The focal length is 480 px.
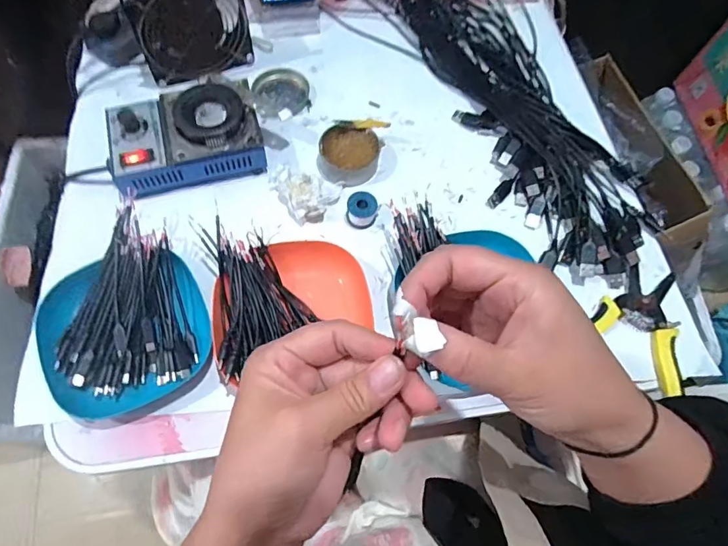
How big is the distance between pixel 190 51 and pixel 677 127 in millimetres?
895

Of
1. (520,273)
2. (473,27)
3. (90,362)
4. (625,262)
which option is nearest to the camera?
(520,273)

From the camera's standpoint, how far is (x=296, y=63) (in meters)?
0.573

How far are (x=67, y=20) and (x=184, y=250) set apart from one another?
1.297ft

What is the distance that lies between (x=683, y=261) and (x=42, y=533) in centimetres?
110.7

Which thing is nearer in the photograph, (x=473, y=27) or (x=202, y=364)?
(x=202, y=364)

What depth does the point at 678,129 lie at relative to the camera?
939 millimetres

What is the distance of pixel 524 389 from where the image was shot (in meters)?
0.220

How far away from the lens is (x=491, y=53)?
0.584 metres

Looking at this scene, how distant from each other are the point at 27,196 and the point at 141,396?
2.134 ft

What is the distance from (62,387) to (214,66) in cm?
37.1

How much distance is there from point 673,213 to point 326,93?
0.512 m

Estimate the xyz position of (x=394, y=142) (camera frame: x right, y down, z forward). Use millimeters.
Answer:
(34, -145, 534)

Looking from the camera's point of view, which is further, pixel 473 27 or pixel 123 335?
pixel 473 27

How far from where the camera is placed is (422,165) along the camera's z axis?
528 millimetres

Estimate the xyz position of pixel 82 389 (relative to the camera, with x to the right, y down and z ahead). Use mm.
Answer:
(-237, 98, 394)

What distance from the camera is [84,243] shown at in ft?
1.610

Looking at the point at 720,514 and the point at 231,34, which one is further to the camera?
the point at 231,34

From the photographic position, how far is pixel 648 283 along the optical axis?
47.6cm

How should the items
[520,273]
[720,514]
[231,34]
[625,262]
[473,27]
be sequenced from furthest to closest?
[473,27]
[231,34]
[625,262]
[720,514]
[520,273]

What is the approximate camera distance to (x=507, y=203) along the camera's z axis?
513mm

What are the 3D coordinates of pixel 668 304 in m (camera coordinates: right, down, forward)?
(0.289, 0.030, 0.467)

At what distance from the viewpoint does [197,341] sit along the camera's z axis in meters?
0.421
